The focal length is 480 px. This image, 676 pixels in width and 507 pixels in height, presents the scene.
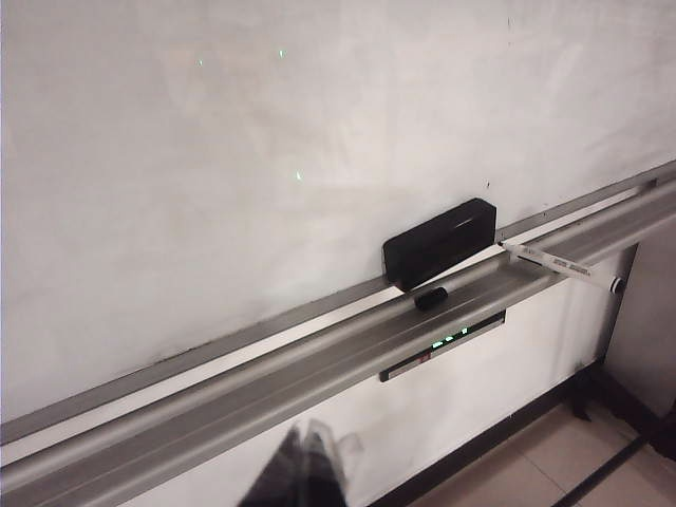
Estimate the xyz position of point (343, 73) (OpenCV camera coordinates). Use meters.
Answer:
(-0.002, -0.138, 0.366)

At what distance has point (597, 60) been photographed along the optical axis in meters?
0.530

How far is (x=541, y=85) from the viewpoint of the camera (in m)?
0.500

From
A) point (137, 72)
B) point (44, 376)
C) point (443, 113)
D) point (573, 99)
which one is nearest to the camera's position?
point (137, 72)

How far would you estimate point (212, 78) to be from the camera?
314mm

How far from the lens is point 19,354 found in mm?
327

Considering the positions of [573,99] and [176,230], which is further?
[573,99]

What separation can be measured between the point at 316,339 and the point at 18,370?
23.8 cm

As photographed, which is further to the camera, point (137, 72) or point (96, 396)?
point (96, 396)

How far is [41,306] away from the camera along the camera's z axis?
1.053ft

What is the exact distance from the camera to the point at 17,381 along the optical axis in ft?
1.100

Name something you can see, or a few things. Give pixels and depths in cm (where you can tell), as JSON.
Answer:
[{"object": "whiteboard", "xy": [264, 127], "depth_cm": 35.0}, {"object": "marker", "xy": [560, 264]}, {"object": "tray", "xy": [317, 364], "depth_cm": 44.3}, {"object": "eraser", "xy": [439, 244], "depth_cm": 48.2}]

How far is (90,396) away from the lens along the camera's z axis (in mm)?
369

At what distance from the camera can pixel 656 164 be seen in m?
0.731

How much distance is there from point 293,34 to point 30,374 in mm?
300

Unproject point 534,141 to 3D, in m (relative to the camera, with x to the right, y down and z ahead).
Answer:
(0.210, -0.127, 0.539)

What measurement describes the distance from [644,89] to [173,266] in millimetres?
609

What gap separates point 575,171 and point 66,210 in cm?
56.8
